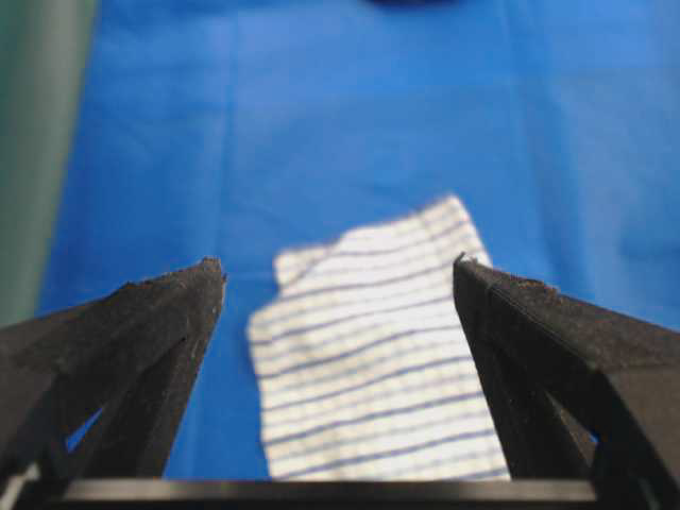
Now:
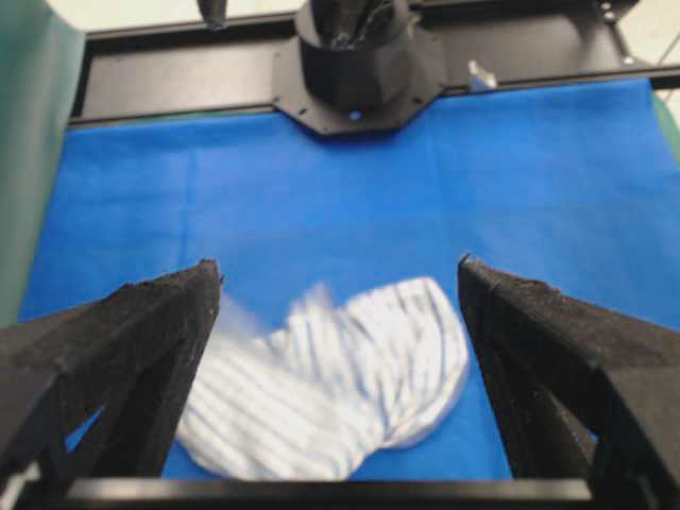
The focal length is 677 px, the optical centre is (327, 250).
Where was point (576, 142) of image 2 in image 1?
out of view
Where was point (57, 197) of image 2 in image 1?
[93, 66]
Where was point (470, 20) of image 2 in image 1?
out of view
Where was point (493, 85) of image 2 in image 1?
out of view
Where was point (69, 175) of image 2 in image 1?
[104, 42]
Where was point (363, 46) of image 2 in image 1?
out of view
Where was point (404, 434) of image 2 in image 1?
hidden
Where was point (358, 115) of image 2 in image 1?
out of view
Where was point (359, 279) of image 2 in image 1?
[418, 157]
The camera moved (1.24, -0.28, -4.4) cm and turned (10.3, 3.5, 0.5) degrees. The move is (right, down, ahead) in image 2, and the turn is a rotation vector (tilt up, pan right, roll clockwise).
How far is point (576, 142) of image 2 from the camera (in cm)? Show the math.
Match in image 1: out of view, so can't triangulate
Depth by eye ≈ 72.6 cm
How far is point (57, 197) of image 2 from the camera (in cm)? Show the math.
Match in image 1: (93, 66)
Lens distortion: small
Without the rotation = (93, 66) rotated by (-10.3, -3.5, -0.5) degrees = (53, 191)
Shift in y = 191 - 197 = -6 px, too small to triangulate
Depth by eye ≈ 74.8 cm
